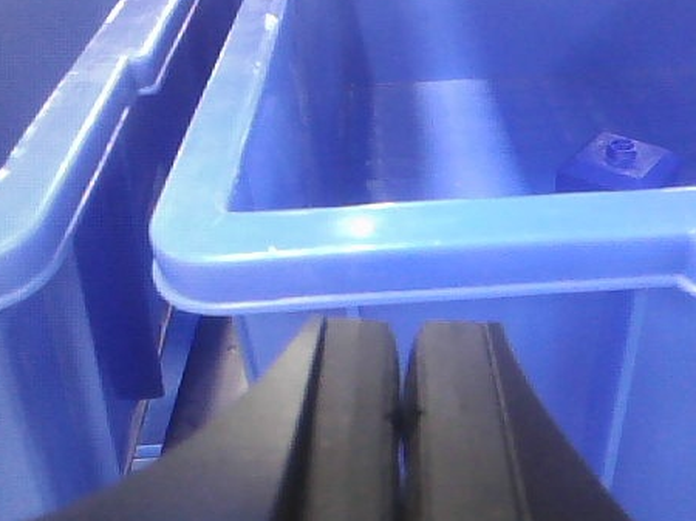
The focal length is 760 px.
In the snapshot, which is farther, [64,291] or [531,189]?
[531,189]

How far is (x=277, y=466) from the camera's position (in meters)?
0.080

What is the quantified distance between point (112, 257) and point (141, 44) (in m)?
0.081

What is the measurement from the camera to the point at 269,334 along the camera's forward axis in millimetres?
184

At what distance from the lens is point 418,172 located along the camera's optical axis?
0.502 metres

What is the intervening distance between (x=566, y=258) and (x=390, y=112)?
1.409ft

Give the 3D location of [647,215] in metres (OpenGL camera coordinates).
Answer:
(0.066, 0.010, -0.167)

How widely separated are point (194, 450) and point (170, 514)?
0.014 m

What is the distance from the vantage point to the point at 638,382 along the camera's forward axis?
0.197 m

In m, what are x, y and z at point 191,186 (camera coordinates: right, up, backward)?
(-0.038, 0.018, -0.189)

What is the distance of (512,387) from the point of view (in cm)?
10.2

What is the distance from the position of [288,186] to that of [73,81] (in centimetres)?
7.8

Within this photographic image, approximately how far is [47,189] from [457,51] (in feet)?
1.503

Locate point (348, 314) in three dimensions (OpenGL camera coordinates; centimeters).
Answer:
(0.0, -1.2, -17.8)

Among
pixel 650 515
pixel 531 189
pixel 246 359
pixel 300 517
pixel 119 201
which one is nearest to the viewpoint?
pixel 300 517

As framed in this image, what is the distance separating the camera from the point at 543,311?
0.601 feet

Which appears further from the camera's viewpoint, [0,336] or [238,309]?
[0,336]

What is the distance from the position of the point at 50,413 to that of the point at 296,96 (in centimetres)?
14.7

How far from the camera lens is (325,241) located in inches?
6.53

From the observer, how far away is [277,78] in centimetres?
26.2

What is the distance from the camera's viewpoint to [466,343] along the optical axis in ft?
0.372

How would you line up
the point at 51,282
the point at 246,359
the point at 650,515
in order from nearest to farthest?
the point at 246,359 → the point at 51,282 → the point at 650,515

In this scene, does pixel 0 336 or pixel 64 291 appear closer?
pixel 0 336
